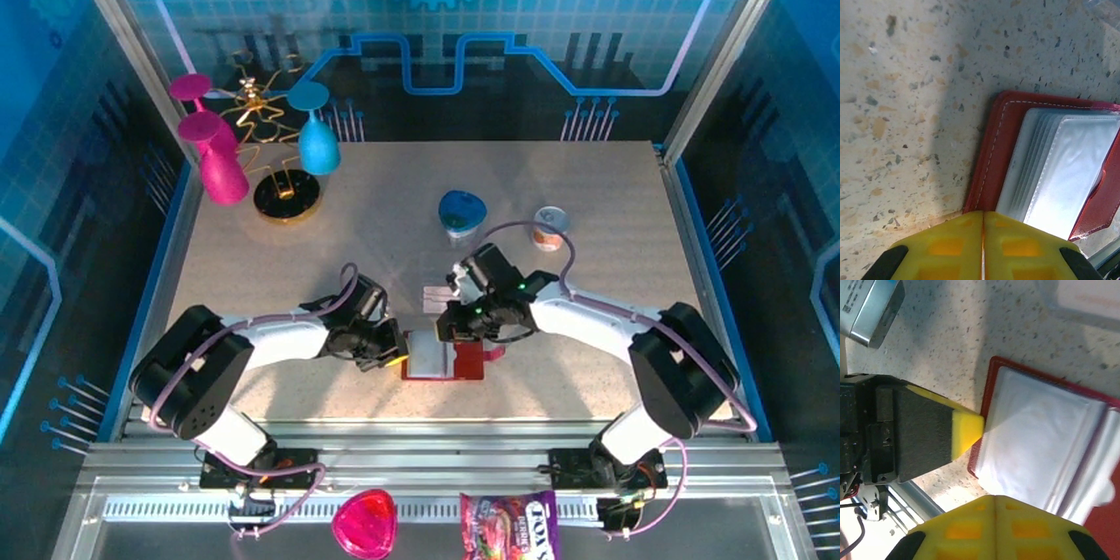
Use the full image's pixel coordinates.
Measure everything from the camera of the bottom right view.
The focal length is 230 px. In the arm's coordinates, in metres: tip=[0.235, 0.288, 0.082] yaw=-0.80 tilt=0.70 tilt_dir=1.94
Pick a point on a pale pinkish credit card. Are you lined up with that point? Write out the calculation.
Pale pinkish credit card: pixel (1108, 297)
Where the gripper would land if it went straight down: (1055, 462)
Offset right in the image ~ 0.021 m
Offset up in the image ~ 0.090 m
Image right, in the arm's axes = (cos(yaw), sin(yaw)) = (cos(-0.80), sin(-0.80)) = (0.697, -0.717)
Image up, in the arm's axes = (-sin(yaw), cos(yaw)) = (0.717, 0.697)
Move = offset right * image right + offset up * image up = 0.021 * (0.697, -0.717) + 0.090 * (0.717, 0.697) = (0.079, 0.048) m
Goal = tip + move = (0.235, 0.288) + (0.079, 0.048) = (0.314, 0.336) m
Distance to move = sqrt(0.079**2 + 0.048**2) = 0.092 m
Lined up (within 0.02 m)? 0.092 >= 0.02, so no
